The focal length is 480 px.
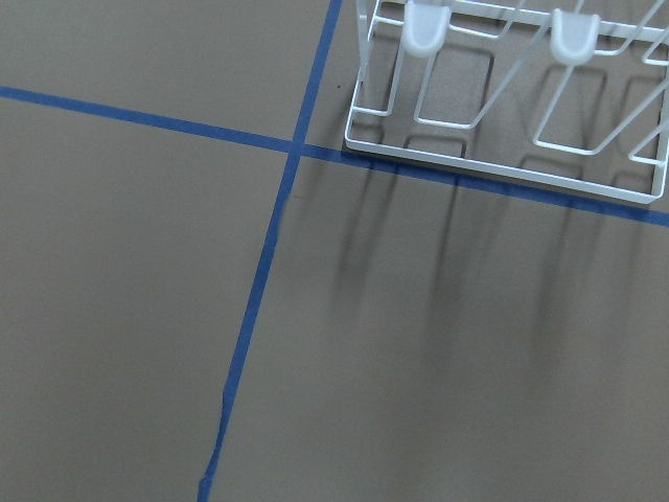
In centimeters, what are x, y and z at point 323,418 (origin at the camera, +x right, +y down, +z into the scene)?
(-0.9, 12.0, 34.2)

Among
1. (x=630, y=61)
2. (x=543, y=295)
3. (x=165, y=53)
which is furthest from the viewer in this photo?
(x=165, y=53)

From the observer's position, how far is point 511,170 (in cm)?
35.0

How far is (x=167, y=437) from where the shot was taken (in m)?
0.349

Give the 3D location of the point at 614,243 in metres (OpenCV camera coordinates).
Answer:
(0.199, -0.004, 0.345)

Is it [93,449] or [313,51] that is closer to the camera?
[93,449]

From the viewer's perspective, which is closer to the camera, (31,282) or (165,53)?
(31,282)

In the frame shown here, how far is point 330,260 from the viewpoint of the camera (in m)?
0.361

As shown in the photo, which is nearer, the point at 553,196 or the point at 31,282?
the point at 553,196

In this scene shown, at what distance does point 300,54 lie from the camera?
1.290 feet

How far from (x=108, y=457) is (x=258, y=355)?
0.132 metres

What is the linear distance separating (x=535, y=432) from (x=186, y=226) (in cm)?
29.3

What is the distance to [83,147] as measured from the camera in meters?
0.397

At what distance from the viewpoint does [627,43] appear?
1.198 feet

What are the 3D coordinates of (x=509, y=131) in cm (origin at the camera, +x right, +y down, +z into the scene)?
(13.1, -8.9, 36.6)

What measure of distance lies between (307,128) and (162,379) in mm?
220

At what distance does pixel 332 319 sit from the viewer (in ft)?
1.160

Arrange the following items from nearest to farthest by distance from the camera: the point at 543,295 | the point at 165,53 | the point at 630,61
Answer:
the point at 543,295 < the point at 630,61 < the point at 165,53

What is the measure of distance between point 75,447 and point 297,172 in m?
0.262

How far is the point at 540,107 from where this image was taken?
0.367 meters

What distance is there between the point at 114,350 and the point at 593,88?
413mm

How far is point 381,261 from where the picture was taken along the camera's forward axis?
35.8 centimetres

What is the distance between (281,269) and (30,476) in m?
0.238
